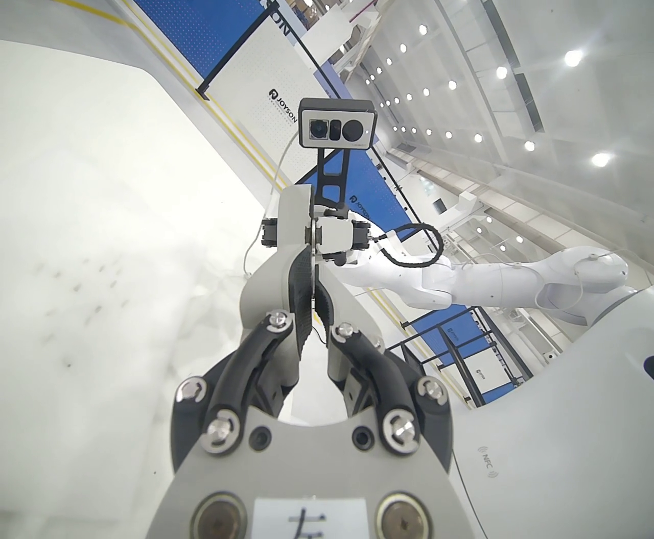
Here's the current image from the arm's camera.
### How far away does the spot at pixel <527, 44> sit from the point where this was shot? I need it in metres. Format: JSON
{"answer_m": 3.19}

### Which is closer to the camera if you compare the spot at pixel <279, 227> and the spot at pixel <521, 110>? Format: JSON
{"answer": "spot at pixel <279, 227>"}

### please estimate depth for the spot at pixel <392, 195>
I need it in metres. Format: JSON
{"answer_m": 3.00}

